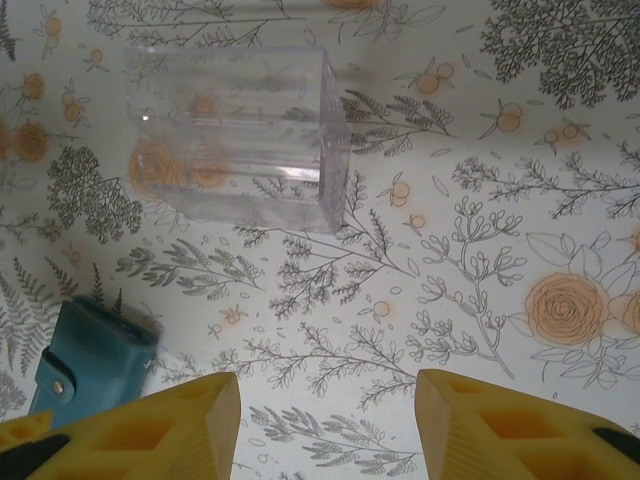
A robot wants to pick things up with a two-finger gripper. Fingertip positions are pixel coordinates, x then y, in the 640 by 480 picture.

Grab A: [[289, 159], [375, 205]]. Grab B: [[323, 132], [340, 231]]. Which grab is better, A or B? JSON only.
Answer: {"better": "A", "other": "finger_hits_object"}

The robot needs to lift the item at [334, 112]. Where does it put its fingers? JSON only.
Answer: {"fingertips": [[307, 158], [356, 163]]}

